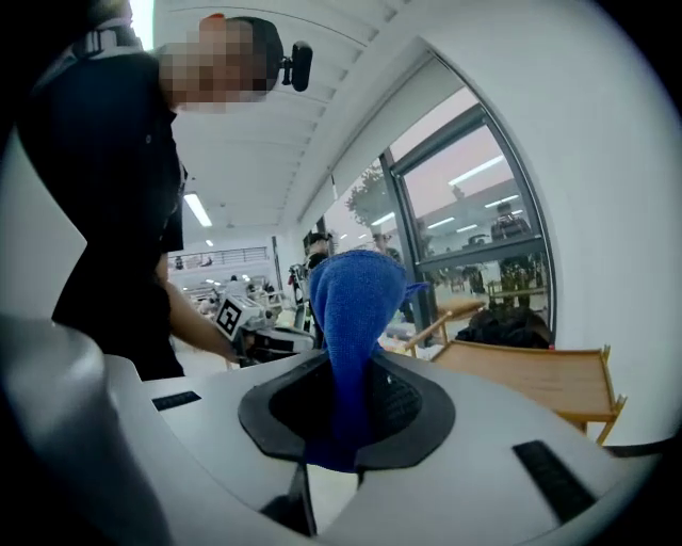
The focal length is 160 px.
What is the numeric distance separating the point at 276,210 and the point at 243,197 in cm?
79.0

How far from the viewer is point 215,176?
5.637 feet

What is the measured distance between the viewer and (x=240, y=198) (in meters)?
2.379

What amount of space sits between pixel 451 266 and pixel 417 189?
633 mm

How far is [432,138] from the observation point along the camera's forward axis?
827 millimetres

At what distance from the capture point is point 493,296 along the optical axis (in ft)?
2.655

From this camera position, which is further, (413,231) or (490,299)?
(413,231)

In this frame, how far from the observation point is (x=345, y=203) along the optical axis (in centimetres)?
195.4

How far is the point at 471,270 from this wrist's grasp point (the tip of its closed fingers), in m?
1.160

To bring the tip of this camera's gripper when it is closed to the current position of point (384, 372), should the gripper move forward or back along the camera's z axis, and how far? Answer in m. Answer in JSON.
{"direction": "back", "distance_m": 0.031}

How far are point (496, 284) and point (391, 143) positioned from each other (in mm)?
1288

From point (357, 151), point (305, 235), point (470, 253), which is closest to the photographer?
point (470, 253)

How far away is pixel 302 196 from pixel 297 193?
0.108 meters

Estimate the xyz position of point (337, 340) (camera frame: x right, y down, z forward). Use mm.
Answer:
(-5, 38, 87)

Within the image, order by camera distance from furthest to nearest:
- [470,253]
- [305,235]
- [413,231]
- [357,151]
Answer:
[305,235]
[357,151]
[413,231]
[470,253]

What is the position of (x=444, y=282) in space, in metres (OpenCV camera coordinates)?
(0.738, 0.069, 1.103)

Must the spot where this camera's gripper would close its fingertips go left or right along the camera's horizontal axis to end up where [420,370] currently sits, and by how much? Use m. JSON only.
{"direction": "right", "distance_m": 0.045}

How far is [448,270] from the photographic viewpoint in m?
1.050

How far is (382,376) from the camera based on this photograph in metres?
0.076

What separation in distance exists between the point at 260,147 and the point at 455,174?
7.128 ft

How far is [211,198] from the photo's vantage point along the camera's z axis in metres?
2.077

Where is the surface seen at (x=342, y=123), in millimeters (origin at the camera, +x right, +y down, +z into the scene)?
(-42, -1576, 1338)

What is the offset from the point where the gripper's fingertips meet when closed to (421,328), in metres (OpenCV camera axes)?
(0.596, 0.389, 1.061)

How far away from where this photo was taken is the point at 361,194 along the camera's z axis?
65.83 inches

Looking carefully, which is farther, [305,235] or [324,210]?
[305,235]

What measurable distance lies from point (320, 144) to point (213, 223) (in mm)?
2678
